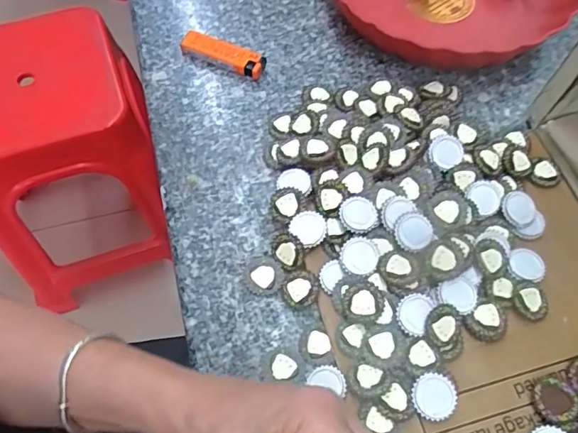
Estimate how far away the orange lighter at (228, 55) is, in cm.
46.2
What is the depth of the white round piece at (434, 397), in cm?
31.8
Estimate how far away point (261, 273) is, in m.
0.368
